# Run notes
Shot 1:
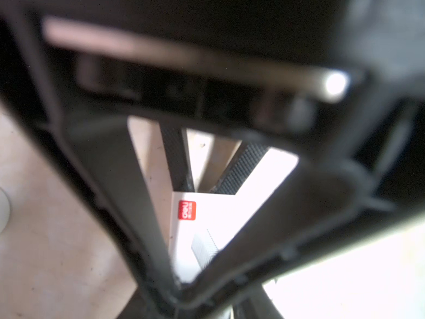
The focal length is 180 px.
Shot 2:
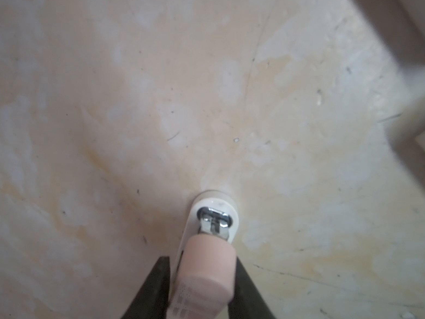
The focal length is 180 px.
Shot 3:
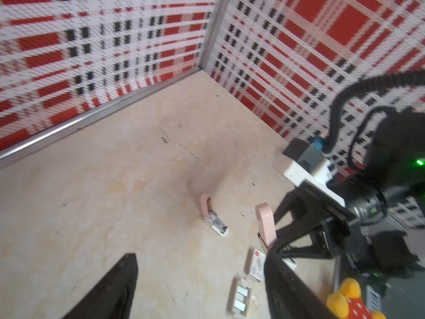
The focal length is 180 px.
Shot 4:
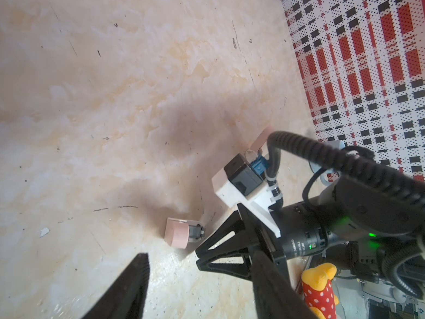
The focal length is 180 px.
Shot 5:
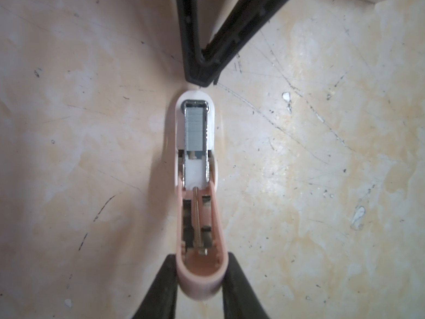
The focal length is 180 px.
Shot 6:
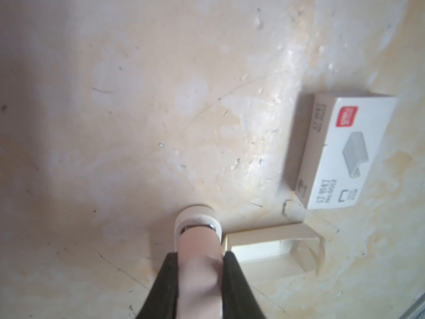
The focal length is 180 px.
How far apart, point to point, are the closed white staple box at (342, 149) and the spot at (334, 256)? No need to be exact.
Estimated: 4 inches.
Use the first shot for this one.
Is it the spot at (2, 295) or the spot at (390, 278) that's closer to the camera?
the spot at (2, 295)
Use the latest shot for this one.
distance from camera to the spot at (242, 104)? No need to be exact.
Its depth is about 3 inches.
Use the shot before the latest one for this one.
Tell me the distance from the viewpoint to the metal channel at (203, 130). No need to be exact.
It's roughly 5 inches from the lens.
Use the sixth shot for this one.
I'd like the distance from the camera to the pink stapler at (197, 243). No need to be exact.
Around 3 inches.
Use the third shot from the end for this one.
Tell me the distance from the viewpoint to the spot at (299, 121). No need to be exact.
It's about 24 inches away.
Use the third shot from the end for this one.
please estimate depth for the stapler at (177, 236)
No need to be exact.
That's 9 inches.
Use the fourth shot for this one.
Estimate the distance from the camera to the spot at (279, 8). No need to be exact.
Somewhere near 25 inches.
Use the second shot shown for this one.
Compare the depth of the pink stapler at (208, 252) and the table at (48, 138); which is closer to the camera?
The pink stapler sits closer.
